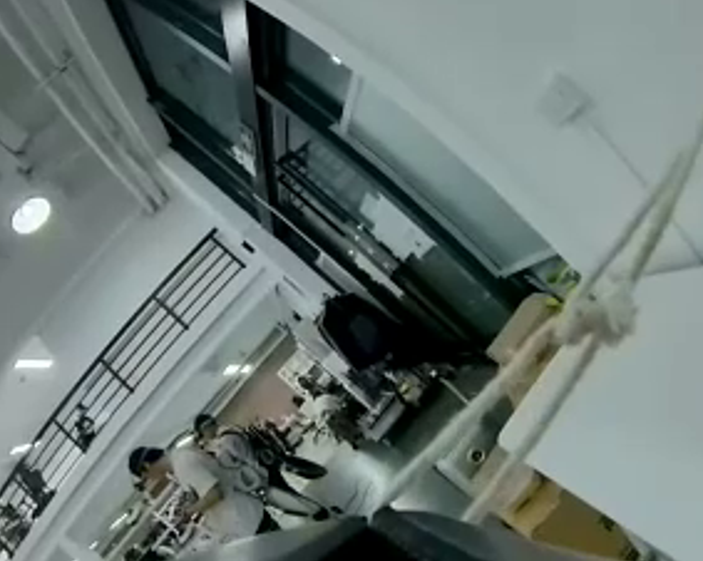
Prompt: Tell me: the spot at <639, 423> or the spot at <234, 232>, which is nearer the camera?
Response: spot at <639, 423>

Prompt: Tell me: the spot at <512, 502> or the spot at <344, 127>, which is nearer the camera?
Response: spot at <512, 502>

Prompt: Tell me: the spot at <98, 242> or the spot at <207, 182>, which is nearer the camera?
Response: spot at <207, 182>

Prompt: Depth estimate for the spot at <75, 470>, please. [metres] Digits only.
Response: 4.83

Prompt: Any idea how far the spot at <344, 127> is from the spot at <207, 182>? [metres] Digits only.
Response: 3.72

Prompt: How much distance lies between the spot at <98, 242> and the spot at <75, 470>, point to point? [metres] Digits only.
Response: 3.96

